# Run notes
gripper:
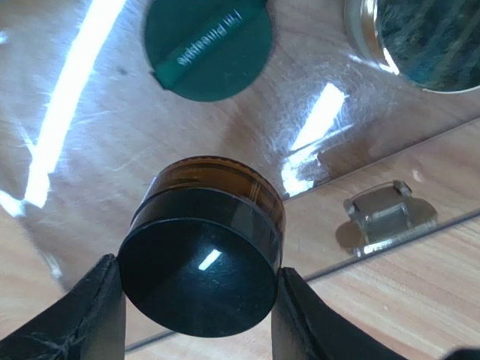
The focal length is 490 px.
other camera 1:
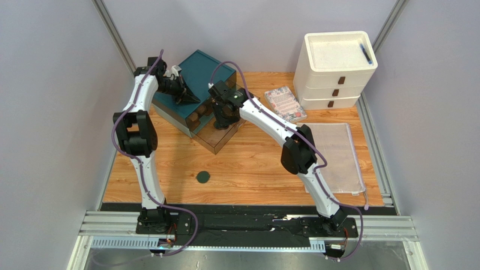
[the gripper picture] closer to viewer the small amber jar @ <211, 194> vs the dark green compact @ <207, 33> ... The small amber jar.
